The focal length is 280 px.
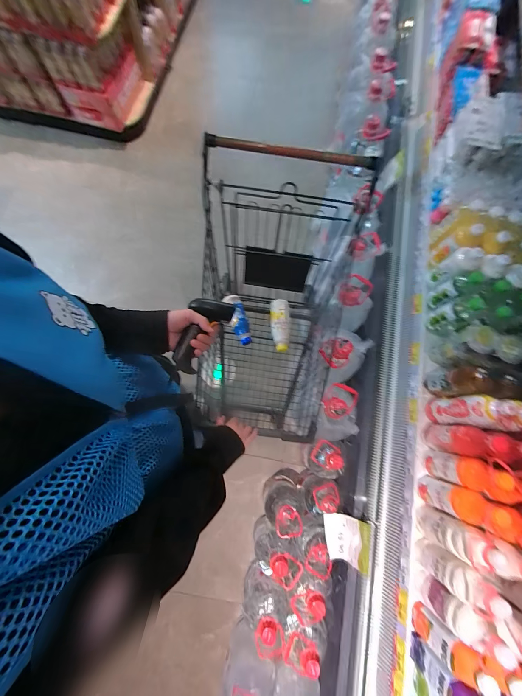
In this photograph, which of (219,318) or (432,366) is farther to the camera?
(432,366)

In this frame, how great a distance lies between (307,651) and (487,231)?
1590 millimetres

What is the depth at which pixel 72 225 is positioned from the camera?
6.196 feet

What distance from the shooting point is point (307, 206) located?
76.7 cm

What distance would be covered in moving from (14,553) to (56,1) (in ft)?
7.061

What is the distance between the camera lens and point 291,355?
1.085 meters

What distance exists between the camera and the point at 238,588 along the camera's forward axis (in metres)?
1.266

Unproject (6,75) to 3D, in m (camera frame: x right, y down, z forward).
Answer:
(-1.493, -1.597, 1.658)

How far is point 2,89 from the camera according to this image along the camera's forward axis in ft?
5.735

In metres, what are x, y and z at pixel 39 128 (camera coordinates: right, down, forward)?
(-1.577, -1.562, 2.012)

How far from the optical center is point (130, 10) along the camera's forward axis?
5.275 ft

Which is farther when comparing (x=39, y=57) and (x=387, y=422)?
(x=39, y=57)

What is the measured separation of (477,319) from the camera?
0.966 m

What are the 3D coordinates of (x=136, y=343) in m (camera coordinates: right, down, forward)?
(-0.232, -0.008, 0.526)

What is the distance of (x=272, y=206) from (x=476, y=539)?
1037mm

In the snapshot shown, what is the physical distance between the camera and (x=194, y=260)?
1.872 meters

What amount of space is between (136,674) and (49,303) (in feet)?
6.316

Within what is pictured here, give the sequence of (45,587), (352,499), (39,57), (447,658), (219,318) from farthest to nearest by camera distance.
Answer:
1. (39,57)
2. (352,499)
3. (447,658)
4. (219,318)
5. (45,587)

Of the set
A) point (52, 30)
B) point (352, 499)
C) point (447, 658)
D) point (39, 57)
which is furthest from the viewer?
point (39, 57)

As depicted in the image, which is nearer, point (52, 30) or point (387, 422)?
point (387, 422)

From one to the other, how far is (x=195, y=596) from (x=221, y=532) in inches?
10.84

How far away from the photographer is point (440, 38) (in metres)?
1.606

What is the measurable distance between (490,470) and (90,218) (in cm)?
239.3
